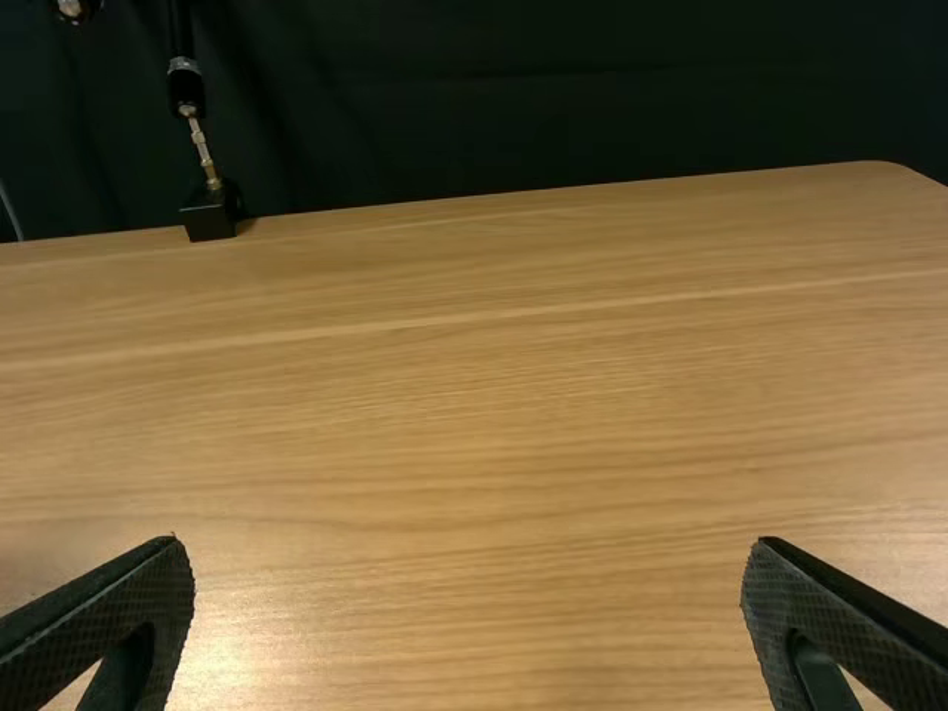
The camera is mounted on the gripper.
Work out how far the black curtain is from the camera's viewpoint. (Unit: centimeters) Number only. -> 65.9
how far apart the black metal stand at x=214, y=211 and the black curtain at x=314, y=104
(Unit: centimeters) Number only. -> 19.5
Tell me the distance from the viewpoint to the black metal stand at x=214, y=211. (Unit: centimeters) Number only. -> 55.7
